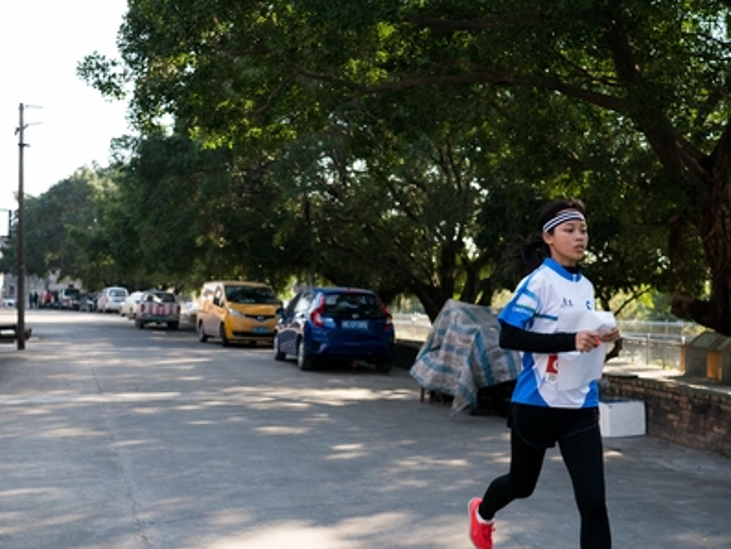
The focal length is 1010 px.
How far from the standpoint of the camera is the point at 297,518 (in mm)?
6841

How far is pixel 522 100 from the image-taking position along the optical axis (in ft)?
49.4

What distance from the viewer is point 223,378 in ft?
60.0

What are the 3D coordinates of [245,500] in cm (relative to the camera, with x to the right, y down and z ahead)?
(-89, 168, 744)

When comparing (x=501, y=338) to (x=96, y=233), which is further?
(x=96, y=233)

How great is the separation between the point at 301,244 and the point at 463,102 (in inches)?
620

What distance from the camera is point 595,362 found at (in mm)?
4722

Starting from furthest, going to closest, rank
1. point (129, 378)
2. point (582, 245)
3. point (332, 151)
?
point (332, 151)
point (129, 378)
point (582, 245)

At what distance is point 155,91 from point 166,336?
23.0 m

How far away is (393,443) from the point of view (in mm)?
10649

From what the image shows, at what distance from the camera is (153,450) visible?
9820 millimetres

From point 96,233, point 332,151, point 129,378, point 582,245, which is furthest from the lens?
point 96,233

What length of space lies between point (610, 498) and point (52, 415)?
7.58 metres

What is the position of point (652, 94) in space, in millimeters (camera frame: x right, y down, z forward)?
(3536, -2208, 12446)

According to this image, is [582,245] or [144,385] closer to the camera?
[582,245]

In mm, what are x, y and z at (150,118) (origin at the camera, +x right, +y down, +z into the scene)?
(-3310, -2388, 15517)

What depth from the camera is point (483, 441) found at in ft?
36.0

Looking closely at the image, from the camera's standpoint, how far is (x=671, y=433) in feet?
36.2

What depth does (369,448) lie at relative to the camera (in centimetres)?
1023

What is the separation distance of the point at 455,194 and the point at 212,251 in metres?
10.4

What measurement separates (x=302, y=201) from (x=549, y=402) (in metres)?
23.8

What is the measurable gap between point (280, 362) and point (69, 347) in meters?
8.34

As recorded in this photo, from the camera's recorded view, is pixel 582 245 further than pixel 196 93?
No
